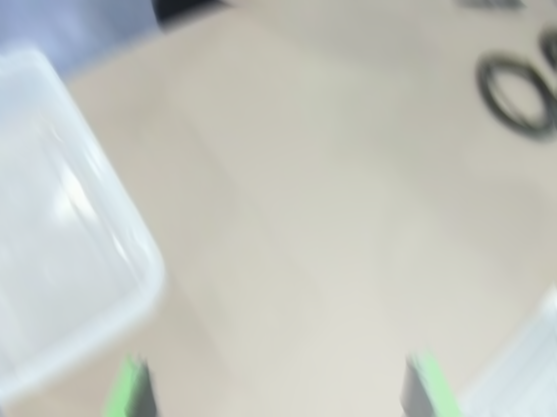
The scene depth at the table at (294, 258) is 47.4 centimeters.
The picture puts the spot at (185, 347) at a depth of 42.1 centimeters.
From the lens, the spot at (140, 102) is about 53.8 centimeters away.
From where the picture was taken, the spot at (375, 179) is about 53.0 centimeters away.
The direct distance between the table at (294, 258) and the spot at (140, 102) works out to 27.3 centimeters.
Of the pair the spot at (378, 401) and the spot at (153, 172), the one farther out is the spot at (153, 172).
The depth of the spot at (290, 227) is 48.9 centimeters.
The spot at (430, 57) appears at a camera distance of 63.8 centimeters.
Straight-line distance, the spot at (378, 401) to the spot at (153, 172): 34.7 centimeters.
